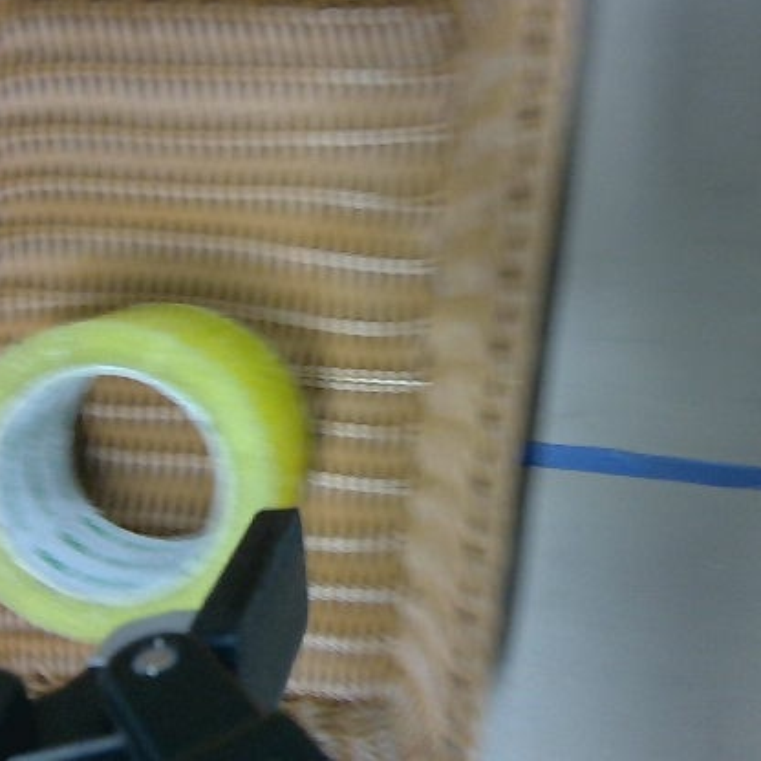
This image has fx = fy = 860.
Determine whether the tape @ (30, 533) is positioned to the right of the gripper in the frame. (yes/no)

no

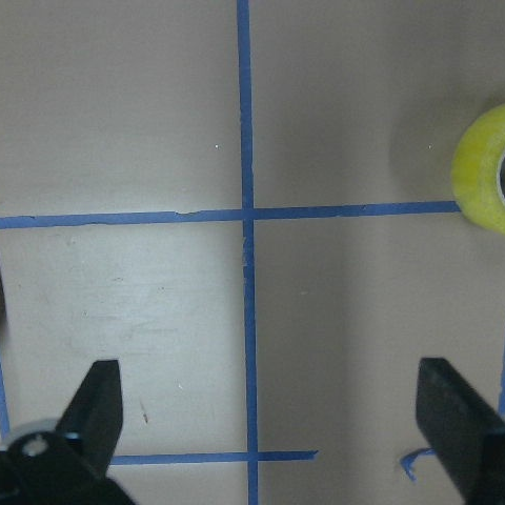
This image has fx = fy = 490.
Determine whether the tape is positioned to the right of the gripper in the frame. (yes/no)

yes

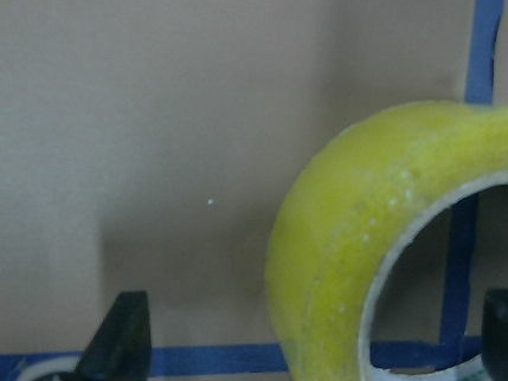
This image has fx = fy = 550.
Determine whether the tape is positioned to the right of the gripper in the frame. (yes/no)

yes

